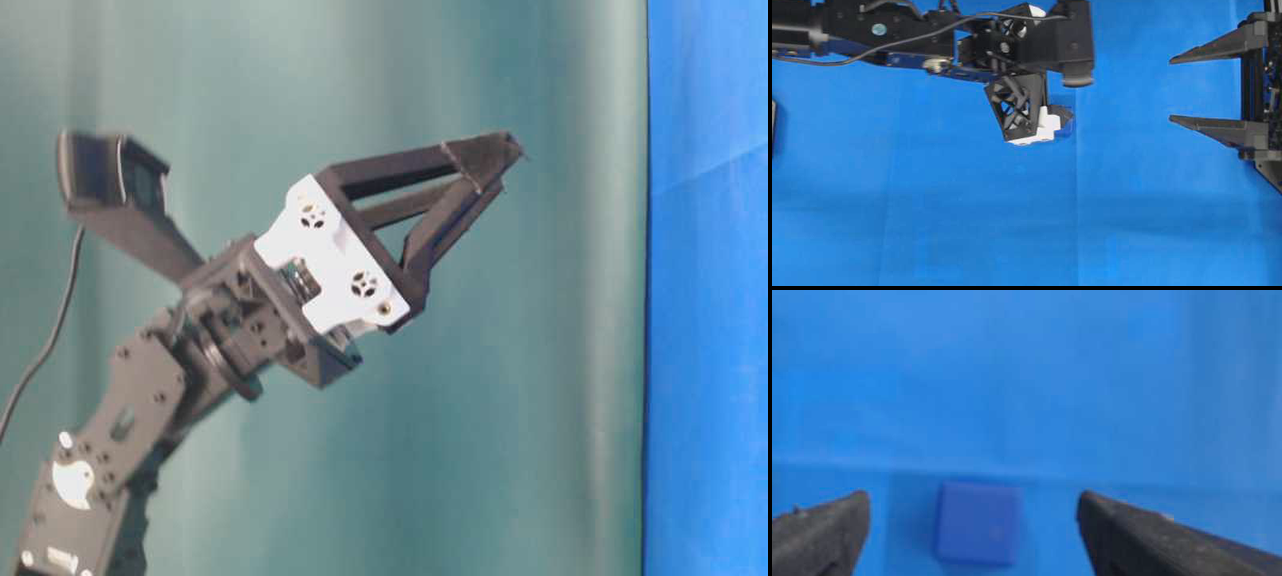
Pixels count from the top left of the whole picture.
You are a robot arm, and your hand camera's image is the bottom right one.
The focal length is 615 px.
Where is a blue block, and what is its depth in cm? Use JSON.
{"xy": [976, 523], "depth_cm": 28.9}
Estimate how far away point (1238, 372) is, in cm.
33.9
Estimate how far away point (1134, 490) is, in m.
0.331
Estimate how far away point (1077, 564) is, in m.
0.326
